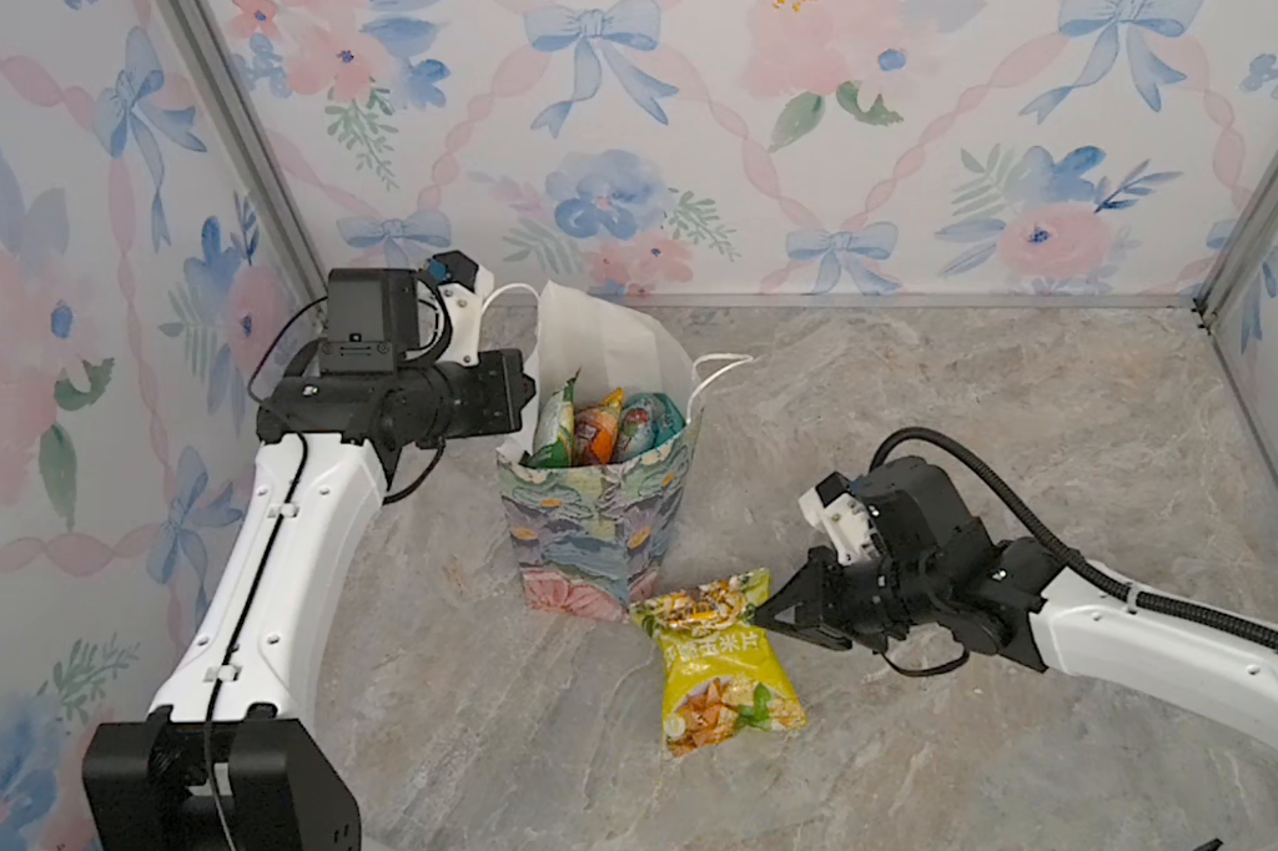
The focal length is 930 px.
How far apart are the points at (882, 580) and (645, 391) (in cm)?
33.5
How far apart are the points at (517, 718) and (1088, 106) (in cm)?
89.2
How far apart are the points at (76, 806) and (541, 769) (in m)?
0.487
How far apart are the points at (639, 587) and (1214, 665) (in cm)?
53.3
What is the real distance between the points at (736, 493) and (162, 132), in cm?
69.4
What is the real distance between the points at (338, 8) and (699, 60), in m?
0.376
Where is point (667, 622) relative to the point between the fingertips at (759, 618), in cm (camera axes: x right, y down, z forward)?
-8.1, 0.2, -0.5
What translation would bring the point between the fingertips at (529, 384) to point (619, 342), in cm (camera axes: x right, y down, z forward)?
7.4, -4.1, 5.5
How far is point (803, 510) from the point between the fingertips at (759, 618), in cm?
10.3
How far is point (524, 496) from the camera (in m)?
0.782
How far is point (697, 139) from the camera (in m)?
1.080
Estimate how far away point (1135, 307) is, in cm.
124.1
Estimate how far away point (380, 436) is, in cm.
56.9
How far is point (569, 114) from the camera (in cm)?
106.2
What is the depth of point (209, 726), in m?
0.420
